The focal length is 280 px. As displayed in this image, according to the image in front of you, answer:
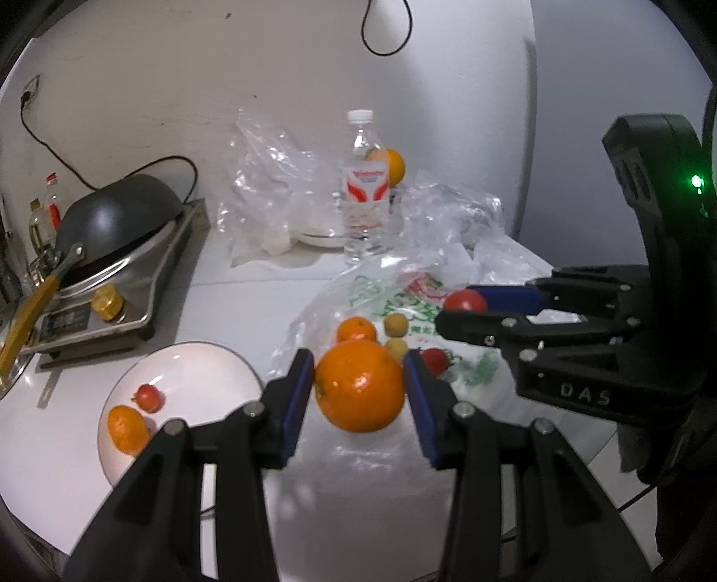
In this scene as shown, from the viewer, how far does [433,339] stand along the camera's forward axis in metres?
0.287

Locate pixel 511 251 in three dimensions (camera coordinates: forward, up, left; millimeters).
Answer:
(325, 51, -208)

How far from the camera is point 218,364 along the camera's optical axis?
9.06 inches

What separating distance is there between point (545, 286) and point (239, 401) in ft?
0.811

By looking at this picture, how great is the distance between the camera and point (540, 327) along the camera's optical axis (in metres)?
0.097

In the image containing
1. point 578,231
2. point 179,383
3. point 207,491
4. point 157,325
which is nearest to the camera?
point 207,491

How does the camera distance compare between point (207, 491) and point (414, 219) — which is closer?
point (207, 491)

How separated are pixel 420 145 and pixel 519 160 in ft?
1.342

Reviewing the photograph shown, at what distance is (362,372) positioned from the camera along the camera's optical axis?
10.9 cm

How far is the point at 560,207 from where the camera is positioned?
49.2cm

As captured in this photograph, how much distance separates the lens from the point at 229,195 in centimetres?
36.3

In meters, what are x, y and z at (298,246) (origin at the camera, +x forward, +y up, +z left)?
(0.475, 0.076, 0.103)

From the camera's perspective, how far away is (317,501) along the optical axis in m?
0.152

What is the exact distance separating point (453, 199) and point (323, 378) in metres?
0.284

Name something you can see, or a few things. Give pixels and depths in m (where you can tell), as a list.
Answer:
- stove (142, 287): 0.248 m
- small red fruit (433, 360)
- water bottle (364, 188)
- small mandarin (127, 427)
- white plate (202, 371): 0.231 m

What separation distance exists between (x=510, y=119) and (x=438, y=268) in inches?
29.44

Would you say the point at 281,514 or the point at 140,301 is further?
the point at 140,301

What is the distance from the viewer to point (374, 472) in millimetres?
167
